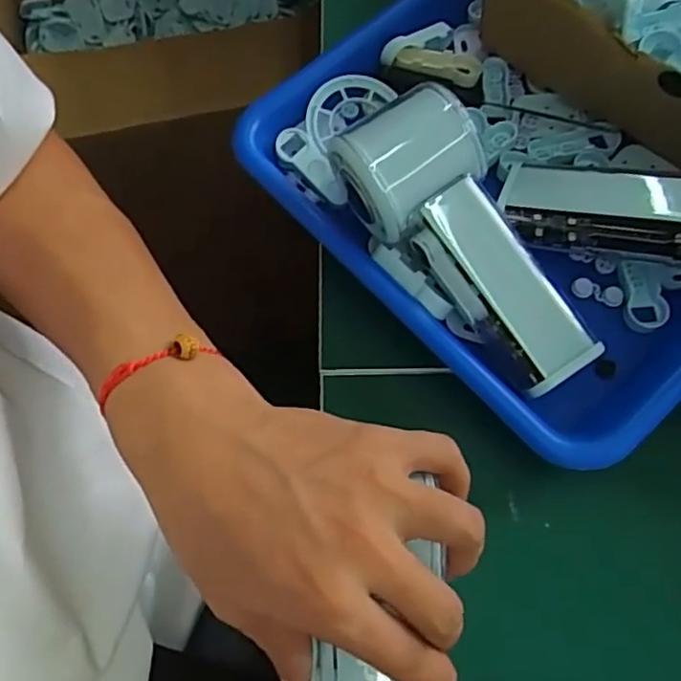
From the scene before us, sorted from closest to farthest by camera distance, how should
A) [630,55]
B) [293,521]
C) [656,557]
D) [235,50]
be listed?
[293,521] → [630,55] → [656,557] → [235,50]

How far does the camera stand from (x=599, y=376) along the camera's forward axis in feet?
1.012

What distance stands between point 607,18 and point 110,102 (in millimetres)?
456

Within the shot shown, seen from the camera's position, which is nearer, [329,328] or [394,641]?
[394,641]

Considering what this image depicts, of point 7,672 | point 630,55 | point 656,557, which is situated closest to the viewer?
point 7,672

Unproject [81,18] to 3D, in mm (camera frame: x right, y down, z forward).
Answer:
(-324, -403, 808)

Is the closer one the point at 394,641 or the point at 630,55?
the point at 394,641

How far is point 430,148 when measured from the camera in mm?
293

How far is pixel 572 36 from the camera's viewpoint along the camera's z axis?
31.4 centimetres

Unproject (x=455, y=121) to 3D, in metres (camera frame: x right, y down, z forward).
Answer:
(0.052, -0.099, 0.293)

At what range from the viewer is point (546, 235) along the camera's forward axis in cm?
31.3

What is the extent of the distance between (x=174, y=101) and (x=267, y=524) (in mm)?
503

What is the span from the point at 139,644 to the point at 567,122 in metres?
0.334

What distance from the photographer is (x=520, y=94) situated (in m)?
0.361

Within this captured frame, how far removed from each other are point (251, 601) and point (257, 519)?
0.090ft

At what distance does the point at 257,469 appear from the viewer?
218mm

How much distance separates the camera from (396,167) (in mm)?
293

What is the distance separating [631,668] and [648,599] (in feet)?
0.111

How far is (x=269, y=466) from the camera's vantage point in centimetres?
21.9

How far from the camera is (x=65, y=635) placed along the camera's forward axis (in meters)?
0.253

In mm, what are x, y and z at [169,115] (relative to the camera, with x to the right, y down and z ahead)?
(-159, -209, 600)

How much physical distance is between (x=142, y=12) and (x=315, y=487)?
0.795 meters
